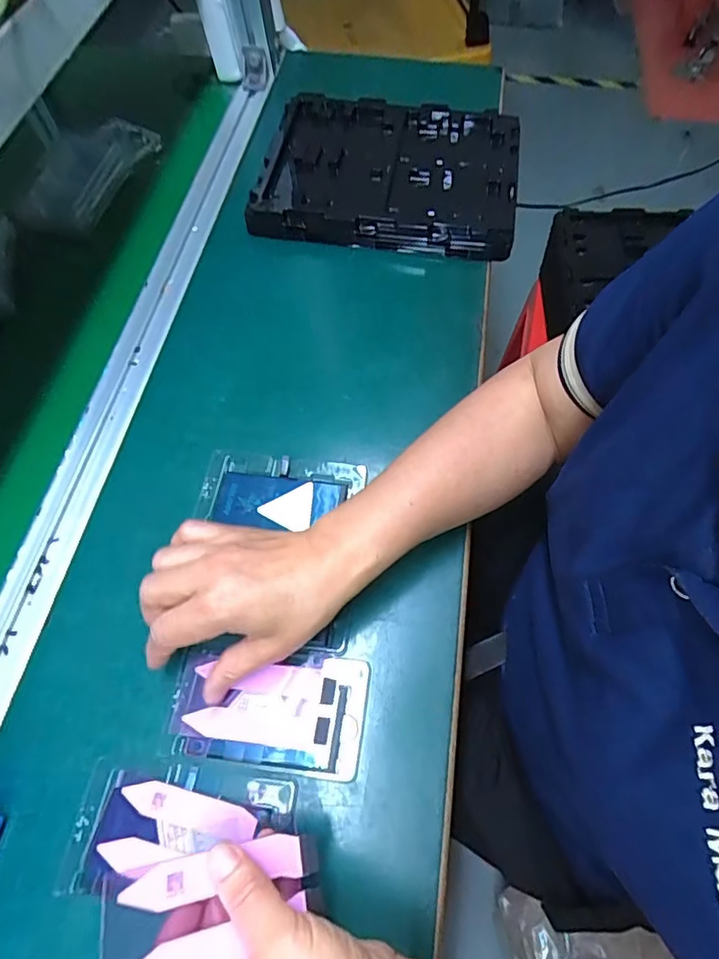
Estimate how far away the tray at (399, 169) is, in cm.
59.6
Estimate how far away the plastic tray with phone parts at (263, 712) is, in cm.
35.1
